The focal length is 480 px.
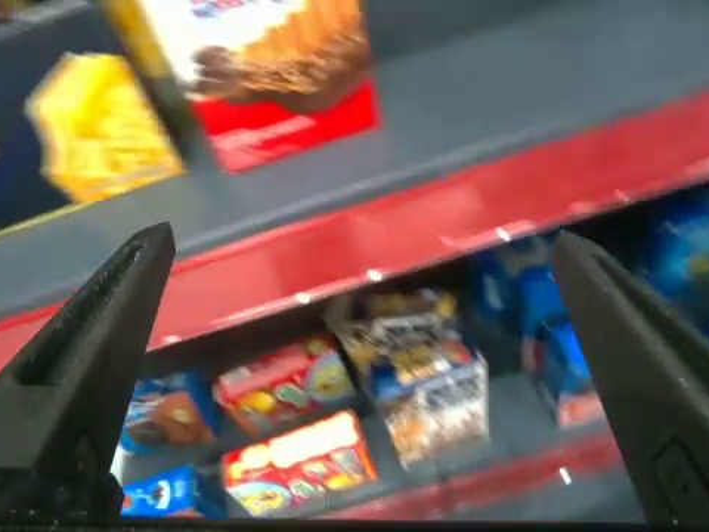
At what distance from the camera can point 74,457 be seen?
0.073 metres

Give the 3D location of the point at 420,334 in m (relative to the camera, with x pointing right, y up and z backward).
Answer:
(0.067, -0.070, -0.505)

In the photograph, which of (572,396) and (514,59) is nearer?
(514,59)

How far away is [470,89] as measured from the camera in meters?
0.298

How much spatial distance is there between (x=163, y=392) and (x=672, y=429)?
1.860 ft

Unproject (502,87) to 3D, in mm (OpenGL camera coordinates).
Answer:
(87, 104, -292)

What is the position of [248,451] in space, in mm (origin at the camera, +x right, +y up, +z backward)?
(-111, -195, -507)

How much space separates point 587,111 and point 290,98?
0.506 ft

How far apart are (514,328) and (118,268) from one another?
1.813ft

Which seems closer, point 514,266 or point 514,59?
point 514,59

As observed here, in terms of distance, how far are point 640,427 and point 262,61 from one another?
224mm

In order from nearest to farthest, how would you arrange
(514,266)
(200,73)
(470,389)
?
1. (200,73)
2. (470,389)
3. (514,266)

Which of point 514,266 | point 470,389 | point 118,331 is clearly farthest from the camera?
point 514,266

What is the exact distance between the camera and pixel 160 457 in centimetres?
60.0

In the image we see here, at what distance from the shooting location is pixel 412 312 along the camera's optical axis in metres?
0.511

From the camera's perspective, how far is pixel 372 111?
0.280 meters

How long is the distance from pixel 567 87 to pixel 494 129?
0.053m

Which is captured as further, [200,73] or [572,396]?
[572,396]

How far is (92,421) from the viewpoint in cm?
8.0

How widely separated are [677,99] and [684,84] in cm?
1.1

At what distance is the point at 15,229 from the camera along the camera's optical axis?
296 mm

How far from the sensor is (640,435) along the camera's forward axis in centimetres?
9.1

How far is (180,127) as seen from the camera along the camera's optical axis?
333mm
